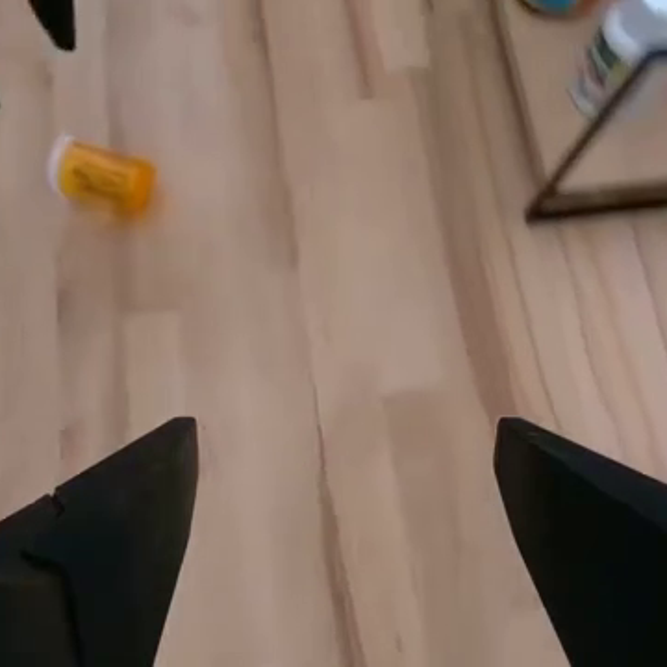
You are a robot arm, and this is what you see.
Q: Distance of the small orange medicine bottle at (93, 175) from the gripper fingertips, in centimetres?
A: 39.5 cm
